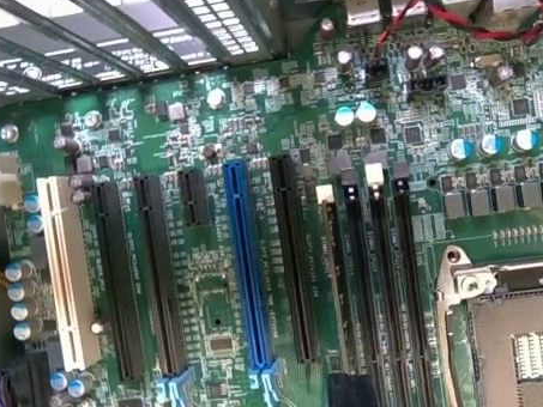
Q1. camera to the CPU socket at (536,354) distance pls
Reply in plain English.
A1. Judging by eye, the CPU socket at (536,354) is 7.5 inches from the camera.

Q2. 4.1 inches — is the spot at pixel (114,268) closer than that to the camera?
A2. No.

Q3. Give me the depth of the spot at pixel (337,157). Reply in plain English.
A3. Seen from the camera, the spot at pixel (337,157) lies at a depth of 7.8 inches.

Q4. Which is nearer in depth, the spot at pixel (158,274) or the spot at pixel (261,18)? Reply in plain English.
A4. Of the spot at pixel (158,274) and the spot at pixel (261,18), the camera is closer to the spot at pixel (261,18).

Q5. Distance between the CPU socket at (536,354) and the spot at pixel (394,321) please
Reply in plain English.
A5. distance from the CPU socket at (536,354) to the spot at pixel (394,321) is roughly 2.4 inches

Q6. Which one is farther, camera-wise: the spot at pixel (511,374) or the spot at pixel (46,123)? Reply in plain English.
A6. Comparing the spot at pixel (46,123) and the spot at pixel (511,374), the more distant object is the spot at pixel (46,123).

